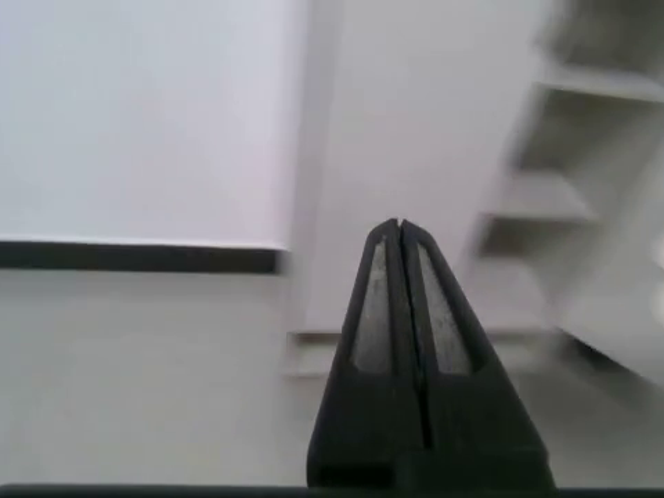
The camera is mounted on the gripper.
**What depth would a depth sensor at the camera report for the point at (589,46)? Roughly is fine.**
663 mm

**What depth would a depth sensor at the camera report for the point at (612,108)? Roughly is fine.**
611 mm

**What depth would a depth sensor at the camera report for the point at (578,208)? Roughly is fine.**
646 mm

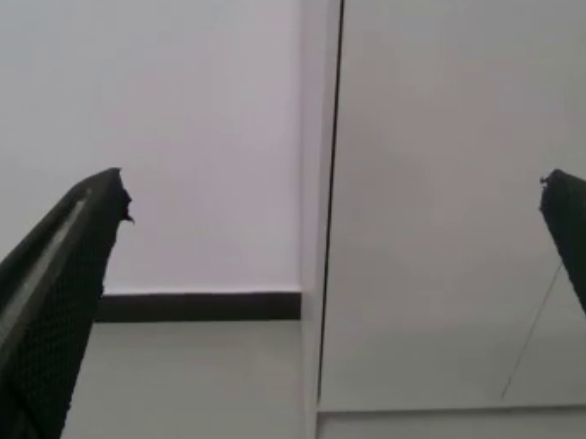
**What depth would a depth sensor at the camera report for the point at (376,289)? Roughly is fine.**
541 mm

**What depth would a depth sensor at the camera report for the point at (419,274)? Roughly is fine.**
530 mm

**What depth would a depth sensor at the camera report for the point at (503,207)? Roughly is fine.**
481 mm

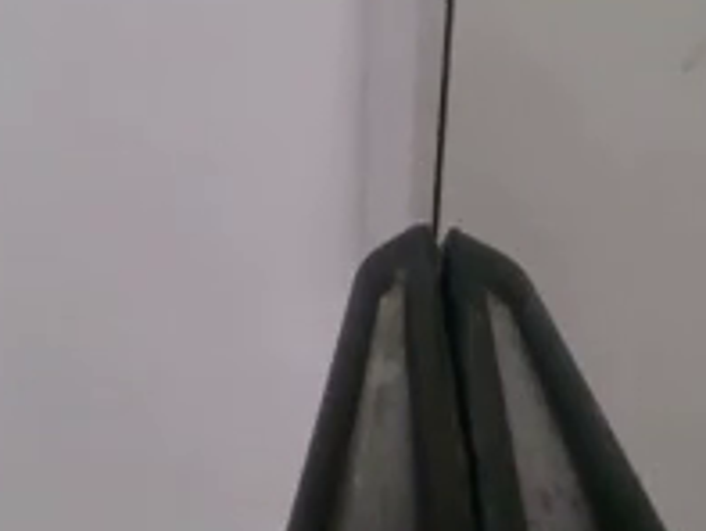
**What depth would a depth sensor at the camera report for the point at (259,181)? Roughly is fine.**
696 mm

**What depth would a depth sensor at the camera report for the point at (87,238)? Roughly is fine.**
713 mm

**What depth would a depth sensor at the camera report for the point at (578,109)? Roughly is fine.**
379 mm

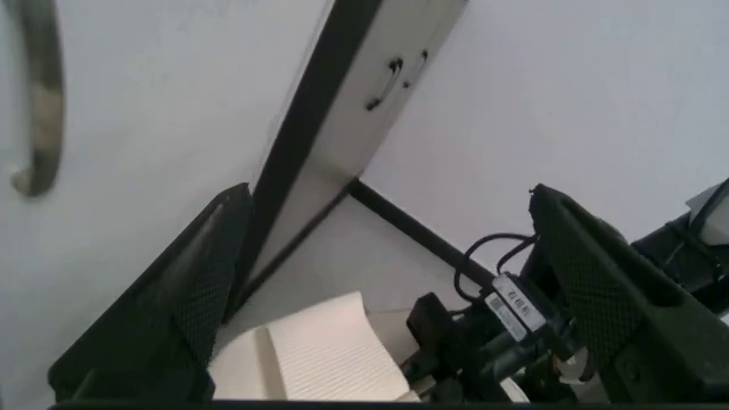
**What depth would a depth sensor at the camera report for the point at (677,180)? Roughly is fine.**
817 mm

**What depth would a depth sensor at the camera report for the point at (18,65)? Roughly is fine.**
117 mm

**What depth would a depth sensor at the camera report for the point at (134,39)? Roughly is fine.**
155 mm

